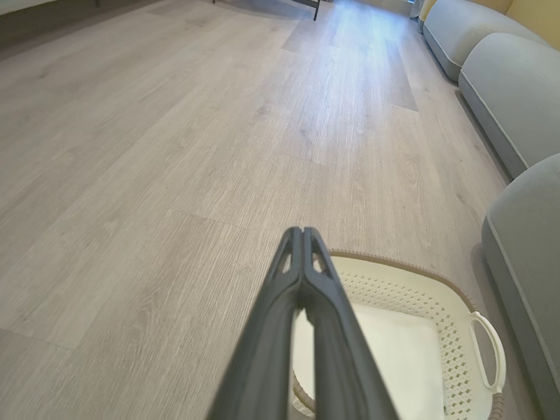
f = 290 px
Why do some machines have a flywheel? A flywheel stores rotational energy and helps keep the machine's speed steady.
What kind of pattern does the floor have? Wood-grain planks
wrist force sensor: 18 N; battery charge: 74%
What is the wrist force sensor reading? 18 N
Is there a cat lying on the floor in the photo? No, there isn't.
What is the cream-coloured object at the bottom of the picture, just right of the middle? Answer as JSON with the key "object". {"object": "basket"}
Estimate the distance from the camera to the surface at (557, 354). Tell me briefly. 39.9 centimeters, roughly.
